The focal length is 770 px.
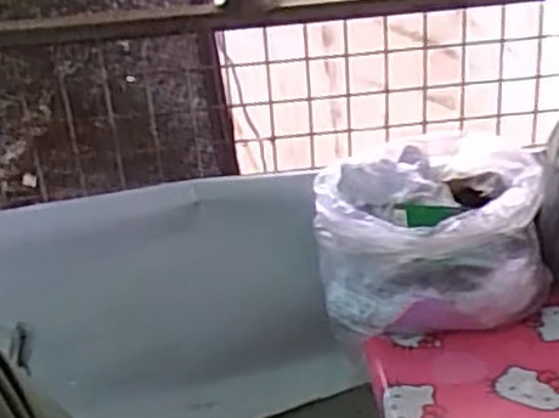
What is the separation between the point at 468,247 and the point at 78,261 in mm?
553

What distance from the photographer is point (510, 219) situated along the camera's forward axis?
897 mm

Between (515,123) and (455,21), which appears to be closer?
(515,123)

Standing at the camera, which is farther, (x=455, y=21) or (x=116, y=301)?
(x=455, y=21)

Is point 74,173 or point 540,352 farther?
point 74,173

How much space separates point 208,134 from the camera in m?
1.122

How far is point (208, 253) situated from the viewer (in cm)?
110.6

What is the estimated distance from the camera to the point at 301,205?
3.560 feet

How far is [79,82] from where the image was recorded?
103.7 centimetres

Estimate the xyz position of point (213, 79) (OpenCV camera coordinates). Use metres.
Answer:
(-0.093, -0.182, 1.082)

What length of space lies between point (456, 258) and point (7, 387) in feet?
2.396

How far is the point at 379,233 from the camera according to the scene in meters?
0.906

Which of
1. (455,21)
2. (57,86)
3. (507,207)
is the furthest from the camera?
(455,21)

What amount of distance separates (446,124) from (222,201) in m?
0.335

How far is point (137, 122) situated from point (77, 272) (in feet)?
0.774

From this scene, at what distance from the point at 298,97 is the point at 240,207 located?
0.175 metres

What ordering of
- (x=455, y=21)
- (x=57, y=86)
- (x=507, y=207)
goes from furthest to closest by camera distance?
(x=455, y=21), (x=57, y=86), (x=507, y=207)

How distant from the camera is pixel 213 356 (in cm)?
114.6

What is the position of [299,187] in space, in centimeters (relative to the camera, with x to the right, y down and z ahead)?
(2.8, -3.0, 107.9)

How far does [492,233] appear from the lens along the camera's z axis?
0.895 metres

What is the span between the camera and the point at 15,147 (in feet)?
3.454

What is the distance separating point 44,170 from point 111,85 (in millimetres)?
152

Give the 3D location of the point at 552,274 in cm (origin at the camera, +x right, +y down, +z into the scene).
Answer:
(37.3, 8.9, 104.4)
